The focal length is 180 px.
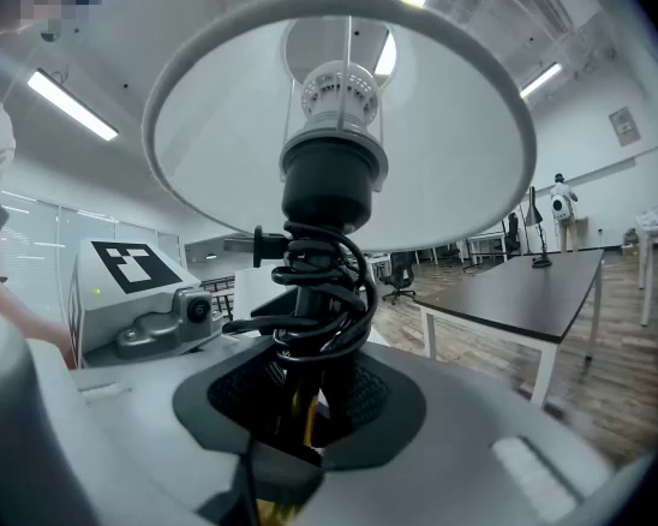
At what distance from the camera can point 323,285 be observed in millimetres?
91

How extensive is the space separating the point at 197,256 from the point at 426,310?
15.265 feet

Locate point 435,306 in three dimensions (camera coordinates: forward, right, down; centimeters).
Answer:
(84.5, 52.9, 22.1)

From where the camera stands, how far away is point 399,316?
2558mm

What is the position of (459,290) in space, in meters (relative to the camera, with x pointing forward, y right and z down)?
(0.944, 0.749, 0.163)

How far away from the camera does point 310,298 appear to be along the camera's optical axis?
9.5cm

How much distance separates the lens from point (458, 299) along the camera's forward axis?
827 mm

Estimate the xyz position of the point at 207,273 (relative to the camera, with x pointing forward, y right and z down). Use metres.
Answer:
(3.805, -2.914, 0.289)

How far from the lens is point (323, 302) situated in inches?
3.71

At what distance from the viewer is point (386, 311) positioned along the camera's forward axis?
9.264 ft

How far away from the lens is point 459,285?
1.022 meters

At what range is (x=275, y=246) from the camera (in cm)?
10.0

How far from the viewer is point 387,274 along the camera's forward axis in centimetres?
345.7
